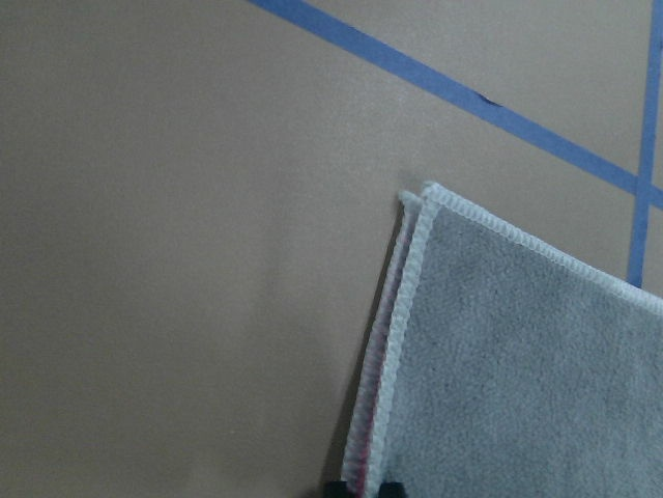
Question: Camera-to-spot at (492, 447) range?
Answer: ~7 inches.

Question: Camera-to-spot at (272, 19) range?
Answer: ~7 inches.

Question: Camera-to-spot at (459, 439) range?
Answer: ~7 inches.

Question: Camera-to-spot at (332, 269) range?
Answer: ~7 inches.

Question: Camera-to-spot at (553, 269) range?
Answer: ~8 inches.

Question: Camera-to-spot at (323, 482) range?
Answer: ~6 inches.

